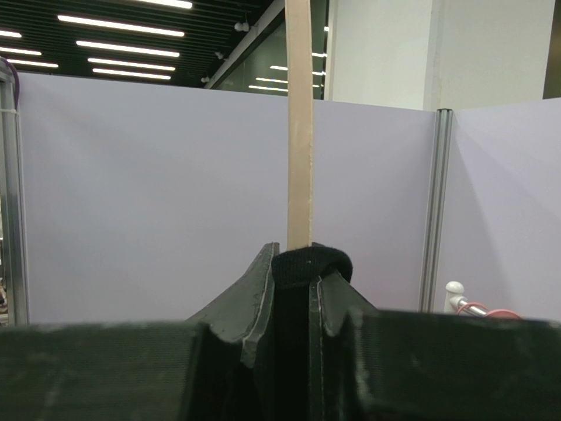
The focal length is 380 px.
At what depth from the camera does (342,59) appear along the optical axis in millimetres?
1702

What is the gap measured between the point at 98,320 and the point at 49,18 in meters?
3.94

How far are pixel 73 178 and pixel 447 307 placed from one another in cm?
83.1

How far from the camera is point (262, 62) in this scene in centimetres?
392.2

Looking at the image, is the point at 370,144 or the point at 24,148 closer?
the point at 24,148

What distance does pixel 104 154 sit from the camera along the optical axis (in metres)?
0.86

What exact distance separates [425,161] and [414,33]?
18.74 inches

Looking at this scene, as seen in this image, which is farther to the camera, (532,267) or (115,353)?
(532,267)

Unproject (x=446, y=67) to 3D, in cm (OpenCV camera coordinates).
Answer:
(53.1, -45.7, 118.2)

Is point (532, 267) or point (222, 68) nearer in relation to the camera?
point (532, 267)

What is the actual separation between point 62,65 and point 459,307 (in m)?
4.79

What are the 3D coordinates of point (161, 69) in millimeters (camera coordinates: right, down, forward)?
(-1345, -1601, 4289)

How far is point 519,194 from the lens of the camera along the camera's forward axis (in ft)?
2.76

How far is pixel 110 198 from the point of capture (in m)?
0.88

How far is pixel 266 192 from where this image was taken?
37.52 inches

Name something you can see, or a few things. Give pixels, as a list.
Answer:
- beige hanger (299,131)

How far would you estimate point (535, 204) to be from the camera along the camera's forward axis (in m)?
0.81

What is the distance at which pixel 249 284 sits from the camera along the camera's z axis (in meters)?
0.10
